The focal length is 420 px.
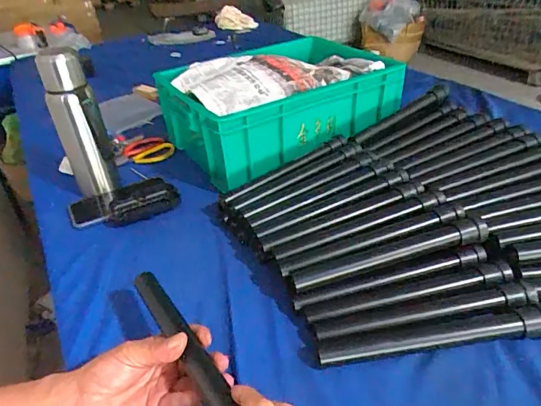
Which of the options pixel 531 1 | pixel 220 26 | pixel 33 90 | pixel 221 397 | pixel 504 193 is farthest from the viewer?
pixel 531 1

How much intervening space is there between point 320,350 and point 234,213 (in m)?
0.247

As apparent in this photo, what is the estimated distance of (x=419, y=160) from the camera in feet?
2.259

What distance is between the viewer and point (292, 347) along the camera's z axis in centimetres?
46.2

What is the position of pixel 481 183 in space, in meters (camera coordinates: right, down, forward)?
(0.307, -0.028, 0.616)

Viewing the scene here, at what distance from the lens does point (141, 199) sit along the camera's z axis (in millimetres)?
693

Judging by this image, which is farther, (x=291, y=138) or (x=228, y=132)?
(x=291, y=138)

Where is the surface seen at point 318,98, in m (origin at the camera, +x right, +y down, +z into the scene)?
(0.079, -0.174, 0.703)

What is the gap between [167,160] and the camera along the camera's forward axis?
0.811m

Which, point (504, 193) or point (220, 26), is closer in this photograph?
point (504, 193)

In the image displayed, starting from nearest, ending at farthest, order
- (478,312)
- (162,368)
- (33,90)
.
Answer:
(162,368)
(478,312)
(33,90)

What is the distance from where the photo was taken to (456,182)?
62.8 centimetres

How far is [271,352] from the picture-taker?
46.7 cm

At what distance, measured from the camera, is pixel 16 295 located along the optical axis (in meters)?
1.355

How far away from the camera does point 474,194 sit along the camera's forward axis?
1.970 ft

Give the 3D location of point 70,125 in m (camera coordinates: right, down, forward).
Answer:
(-0.313, -0.121, 0.664)

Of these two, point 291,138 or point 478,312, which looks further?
point 291,138

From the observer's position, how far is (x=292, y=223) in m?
0.573

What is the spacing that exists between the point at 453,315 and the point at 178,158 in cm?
55.8

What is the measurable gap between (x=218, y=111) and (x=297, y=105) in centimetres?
12.6

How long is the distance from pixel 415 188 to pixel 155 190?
417 millimetres

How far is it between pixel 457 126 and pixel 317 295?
45.6cm

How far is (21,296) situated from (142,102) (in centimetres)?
79.9
